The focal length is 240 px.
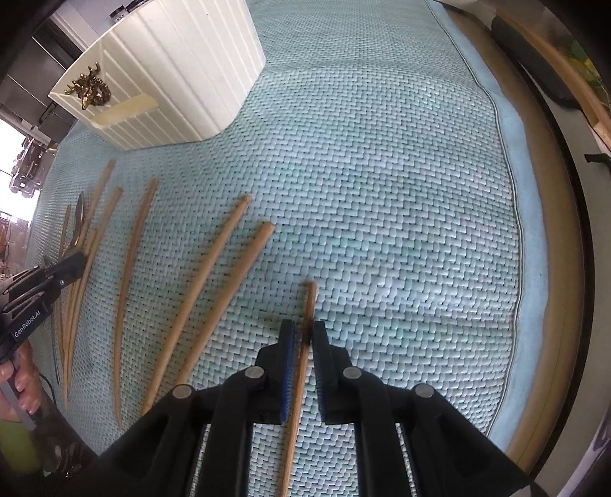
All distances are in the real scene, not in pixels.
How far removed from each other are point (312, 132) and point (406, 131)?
0.209ft

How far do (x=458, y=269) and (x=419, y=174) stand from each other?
0.062 m

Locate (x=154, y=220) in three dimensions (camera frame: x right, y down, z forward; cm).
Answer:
(-10.6, -3.2, 14.4)

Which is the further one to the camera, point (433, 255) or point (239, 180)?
point (239, 180)

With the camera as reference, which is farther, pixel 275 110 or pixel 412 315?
pixel 275 110

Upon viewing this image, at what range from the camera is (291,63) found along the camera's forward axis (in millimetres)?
157

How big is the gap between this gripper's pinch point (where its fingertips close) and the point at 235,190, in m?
0.094

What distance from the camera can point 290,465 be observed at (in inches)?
4.00

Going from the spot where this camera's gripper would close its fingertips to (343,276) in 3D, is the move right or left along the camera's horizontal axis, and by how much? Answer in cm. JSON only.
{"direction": "right", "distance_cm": 2.0}

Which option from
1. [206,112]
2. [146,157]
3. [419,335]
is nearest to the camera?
[419,335]

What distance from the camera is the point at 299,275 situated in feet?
0.405

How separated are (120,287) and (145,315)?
37 millimetres

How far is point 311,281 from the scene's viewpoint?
0.399ft

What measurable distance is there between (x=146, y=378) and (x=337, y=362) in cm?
13.9

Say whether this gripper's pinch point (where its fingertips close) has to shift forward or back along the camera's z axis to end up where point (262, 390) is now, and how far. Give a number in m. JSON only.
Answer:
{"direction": "back", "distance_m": 0.061}

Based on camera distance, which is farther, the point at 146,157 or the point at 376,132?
the point at 146,157

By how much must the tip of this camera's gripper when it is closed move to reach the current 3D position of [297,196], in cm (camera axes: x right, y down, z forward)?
(-0.4, -7.6, 0.2)

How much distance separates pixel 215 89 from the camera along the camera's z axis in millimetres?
120

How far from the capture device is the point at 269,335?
120 mm

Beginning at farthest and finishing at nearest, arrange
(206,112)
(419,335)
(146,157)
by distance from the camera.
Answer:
1. (146,157)
2. (206,112)
3. (419,335)

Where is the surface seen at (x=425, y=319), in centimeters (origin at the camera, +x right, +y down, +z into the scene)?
(6.5, 2.9, 11.0)

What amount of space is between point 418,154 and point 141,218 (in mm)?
201

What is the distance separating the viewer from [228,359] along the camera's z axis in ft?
0.396

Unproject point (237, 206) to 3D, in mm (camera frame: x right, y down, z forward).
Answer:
(-38, -34, 132)

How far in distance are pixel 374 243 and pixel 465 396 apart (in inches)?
4.26

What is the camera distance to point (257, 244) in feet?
0.415

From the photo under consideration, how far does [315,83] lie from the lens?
0.476 ft
